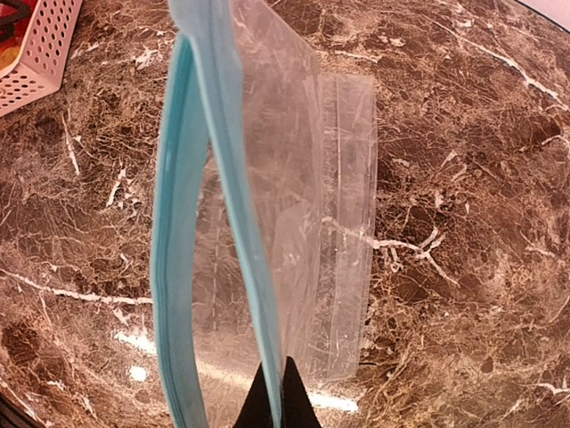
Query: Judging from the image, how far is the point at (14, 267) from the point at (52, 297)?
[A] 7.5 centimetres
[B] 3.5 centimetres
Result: [A] 7.5 centimetres
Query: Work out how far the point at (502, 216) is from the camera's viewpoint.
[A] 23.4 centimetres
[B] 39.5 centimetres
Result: [A] 23.4 centimetres
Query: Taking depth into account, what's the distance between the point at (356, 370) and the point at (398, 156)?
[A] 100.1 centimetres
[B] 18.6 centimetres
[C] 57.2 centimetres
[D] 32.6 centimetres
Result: [B] 18.6 centimetres
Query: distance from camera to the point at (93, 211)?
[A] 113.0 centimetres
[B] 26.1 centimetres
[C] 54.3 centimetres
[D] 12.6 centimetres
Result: [B] 26.1 centimetres
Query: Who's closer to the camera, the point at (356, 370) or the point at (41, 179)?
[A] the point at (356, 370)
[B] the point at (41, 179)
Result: [A] the point at (356, 370)
